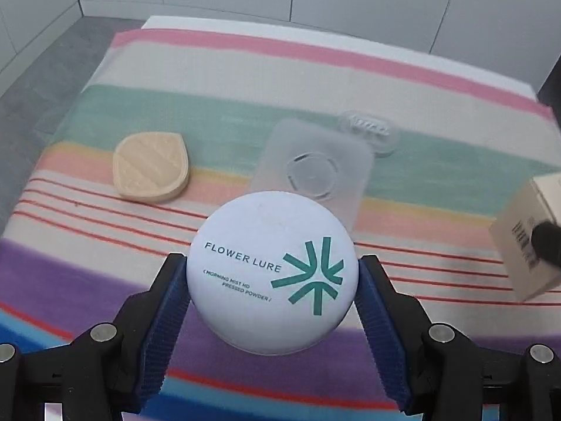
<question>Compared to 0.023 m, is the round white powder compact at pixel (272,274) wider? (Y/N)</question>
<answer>Y</answer>
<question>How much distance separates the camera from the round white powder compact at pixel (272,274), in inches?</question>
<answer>Roughly 4.2 in.</answer>
